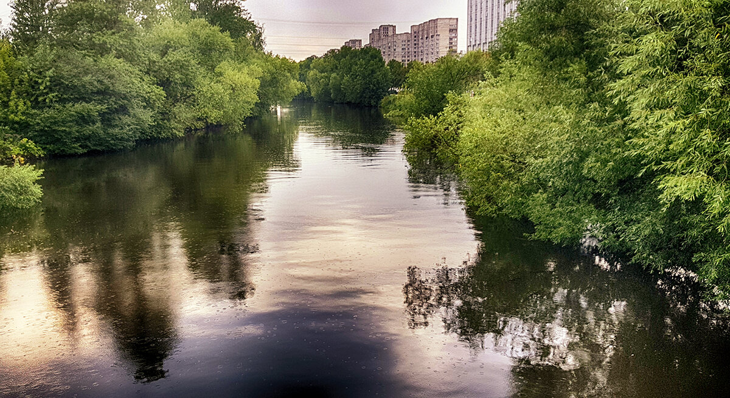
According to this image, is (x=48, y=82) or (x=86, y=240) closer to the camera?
(x=86, y=240)

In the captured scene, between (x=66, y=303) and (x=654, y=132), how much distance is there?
61.5 feet

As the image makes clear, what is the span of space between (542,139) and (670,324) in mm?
9460

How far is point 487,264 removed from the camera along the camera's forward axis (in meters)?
22.6

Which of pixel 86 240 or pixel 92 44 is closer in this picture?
pixel 86 240

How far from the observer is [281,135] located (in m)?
75.2

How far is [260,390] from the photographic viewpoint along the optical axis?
1352 cm

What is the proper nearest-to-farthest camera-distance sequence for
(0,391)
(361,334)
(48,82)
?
(0,391) < (361,334) < (48,82)

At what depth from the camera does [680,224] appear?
1878cm

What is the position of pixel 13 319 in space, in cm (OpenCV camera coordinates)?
(-1030, 354, 1716)

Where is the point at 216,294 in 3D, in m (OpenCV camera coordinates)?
(-4.90, 3.14, 19.27)

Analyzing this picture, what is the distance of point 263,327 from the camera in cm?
1688

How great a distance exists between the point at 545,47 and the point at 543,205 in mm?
6558

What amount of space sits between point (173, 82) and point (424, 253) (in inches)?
1932

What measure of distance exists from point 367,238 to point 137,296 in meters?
10.4

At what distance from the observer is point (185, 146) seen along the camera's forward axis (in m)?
61.9

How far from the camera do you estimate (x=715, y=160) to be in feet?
53.7

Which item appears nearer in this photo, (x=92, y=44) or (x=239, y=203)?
(x=239, y=203)

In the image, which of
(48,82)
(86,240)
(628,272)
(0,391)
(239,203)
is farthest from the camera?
(48,82)

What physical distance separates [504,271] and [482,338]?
6014 mm

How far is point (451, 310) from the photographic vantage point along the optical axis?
18172 millimetres

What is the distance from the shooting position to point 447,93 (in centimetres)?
5862

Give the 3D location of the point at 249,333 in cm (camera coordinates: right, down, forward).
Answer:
(-323, 378, 1641)
